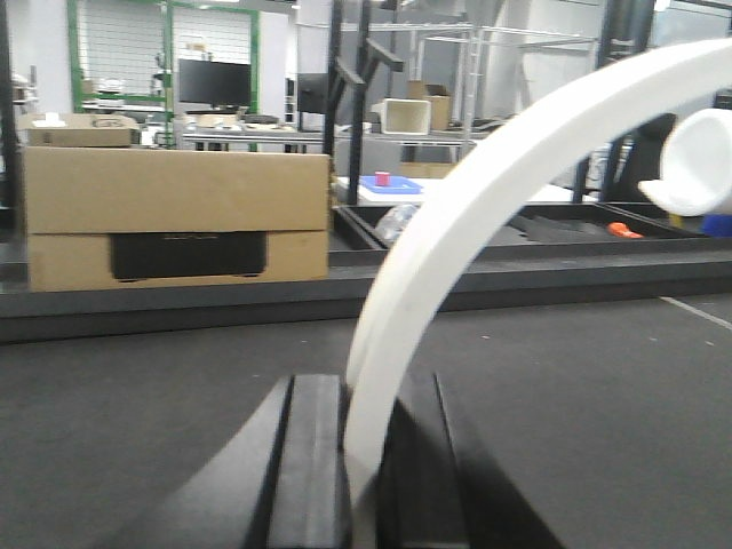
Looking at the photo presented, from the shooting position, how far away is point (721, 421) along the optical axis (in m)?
0.784

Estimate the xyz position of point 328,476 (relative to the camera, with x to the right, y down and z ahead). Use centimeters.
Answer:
(-0.3, 3.2, 8.1)

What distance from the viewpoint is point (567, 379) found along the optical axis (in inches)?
34.45

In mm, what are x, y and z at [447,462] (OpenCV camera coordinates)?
(14, 31, 82)

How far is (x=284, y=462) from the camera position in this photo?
8.4cm

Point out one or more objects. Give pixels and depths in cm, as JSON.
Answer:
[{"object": "PVC pipe", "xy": [480, 195], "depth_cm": 8.5}]

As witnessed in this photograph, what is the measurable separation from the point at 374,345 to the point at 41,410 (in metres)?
0.767

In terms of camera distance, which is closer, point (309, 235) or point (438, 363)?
point (438, 363)

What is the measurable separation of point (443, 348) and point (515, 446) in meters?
0.265

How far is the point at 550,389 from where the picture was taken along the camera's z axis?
0.841 m

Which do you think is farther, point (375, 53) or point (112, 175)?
point (375, 53)

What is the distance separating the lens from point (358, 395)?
89 mm

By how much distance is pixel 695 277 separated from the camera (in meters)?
1.280

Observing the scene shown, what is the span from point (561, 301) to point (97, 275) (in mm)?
886

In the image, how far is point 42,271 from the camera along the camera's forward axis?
0.892 m

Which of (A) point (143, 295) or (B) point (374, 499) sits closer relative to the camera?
(B) point (374, 499)

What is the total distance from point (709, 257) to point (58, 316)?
1.409 meters

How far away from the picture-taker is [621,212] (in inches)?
86.29
